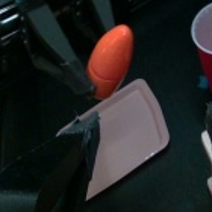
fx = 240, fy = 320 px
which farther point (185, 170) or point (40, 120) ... point (40, 120)
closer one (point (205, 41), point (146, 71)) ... point (205, 41)
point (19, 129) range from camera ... 605 millimetres
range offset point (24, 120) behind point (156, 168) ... 220 millimetres
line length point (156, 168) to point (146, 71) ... 184 millimetres
